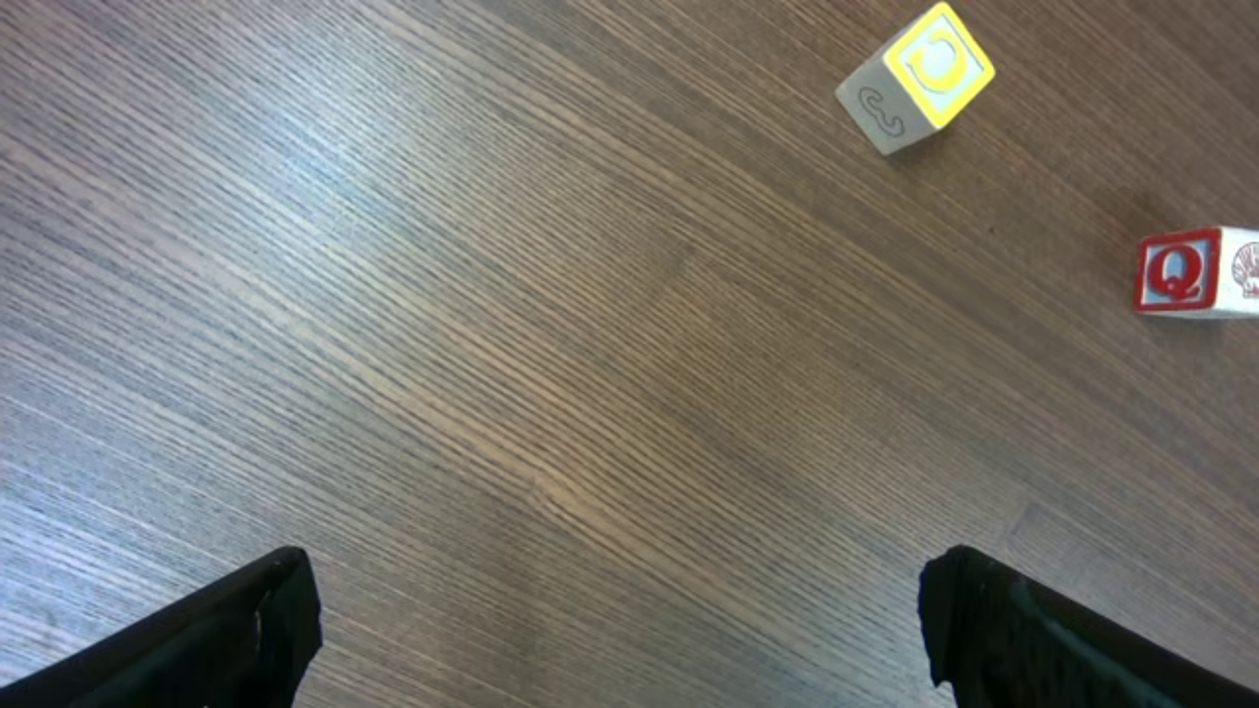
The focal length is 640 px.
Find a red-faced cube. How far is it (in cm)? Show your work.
Pixel: (1200, 264)
Edges: (1197, 231), (1197, 317)
Size in the image = 317 - 231 = 86 px
Physical size ~ 3.1 cm
Distance = focal length * physical size / size in the image = 640 * 3.1 / 86 = 23.1 cm
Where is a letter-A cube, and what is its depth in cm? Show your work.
Pixel: (907, 91)
Edges: (885, 43), (950, 120)
Size in the image = sqrt((950 - 885)**2 + (120 - 43)**2) = 101 px
Physical size ~ 3.1 cm
Distance = focal length * physical size / size in the image = 640 * 3.1 / 101 = 19.6 cm
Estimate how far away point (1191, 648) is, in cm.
25.9
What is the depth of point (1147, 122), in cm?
25.1
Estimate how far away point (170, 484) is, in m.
0.189
